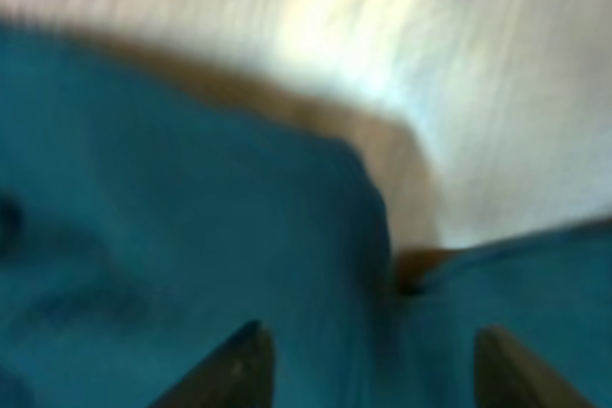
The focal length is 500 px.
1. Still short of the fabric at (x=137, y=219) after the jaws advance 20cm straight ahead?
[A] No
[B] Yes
A
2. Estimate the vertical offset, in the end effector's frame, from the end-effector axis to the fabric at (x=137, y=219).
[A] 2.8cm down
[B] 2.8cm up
A
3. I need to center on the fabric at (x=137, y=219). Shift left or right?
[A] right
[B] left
B
